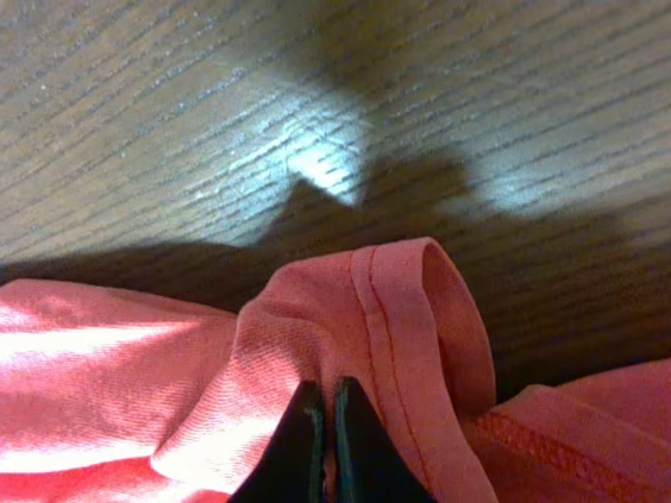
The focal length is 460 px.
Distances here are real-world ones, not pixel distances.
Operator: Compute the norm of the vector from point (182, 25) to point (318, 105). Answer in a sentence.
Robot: Measured point to point, point (182, 25) and point (318, 105) are 1.3 inches apart.
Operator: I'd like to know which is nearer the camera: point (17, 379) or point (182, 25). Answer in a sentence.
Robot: Of point (17, 379) and point (182, 25), the shallower in depth is point (182, 25).
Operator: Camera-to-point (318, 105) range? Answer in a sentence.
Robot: Along the camera's viewing axis, point (318, 105) is 3.8 inches out.
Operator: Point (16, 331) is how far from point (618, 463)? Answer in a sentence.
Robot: distance from point (618, 463) to point (16, 331) is roughly 6.6 inches
